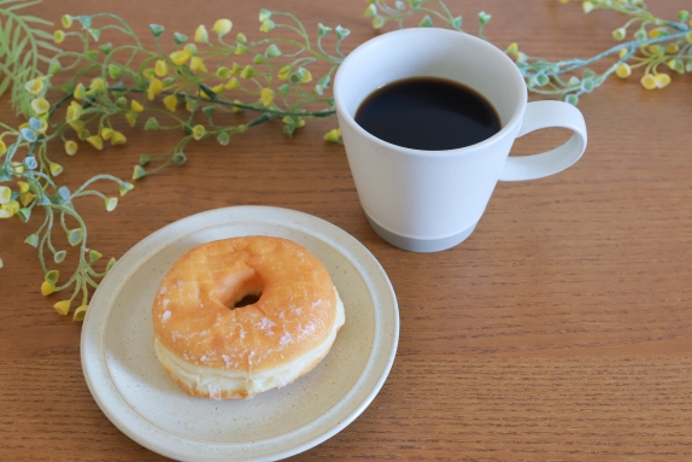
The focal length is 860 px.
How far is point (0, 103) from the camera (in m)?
0.530
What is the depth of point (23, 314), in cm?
44.0
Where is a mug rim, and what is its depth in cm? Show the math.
Location: (424, 152)
Edges: (335, 82), (526, 104)
Apparent span = sqrt((526 - 335)**2 + (104 - 82)**2) = 192 px
True span ~ 9.0 cm
Depth = focal length * true span / apparent span = 860 * 9.0 / 192 = 40.3 cm
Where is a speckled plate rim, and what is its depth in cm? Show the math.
Location: (259, 445)
Edges: (83, 373), (397, 313)
Apparent span = sqrt((397 - 83)**2 + (373 - 313)**2) = 320 px
True span ~ 14.8 cm
Depth = focal length * true span / apparent span = 860 * 14.8 / 320 = 39.8 cm
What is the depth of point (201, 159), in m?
0.510
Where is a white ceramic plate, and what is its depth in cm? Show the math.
Location: (267, 411)
Edges: (83, 370), (397, 327)
Apparent span = sqrt((397 - 83)**2 + (370 - 327)**2) = 317 px
True span ~ 14.8 cm
Depth = focal length * true span / apparent span = 860 * 14.8 / 317 = 40.2 cm
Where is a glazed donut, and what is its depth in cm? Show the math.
Location: (244, 331)
Edges: (154, 343), (335, 290)
Apparent span = sqrt((335 - 154)**2 + (343 - 290)**2) = 189 px
True span ~ 8.6 cm
Depth = focal length * true span / apparent span = 860 * 8.6 / 189 = 39.1 cm
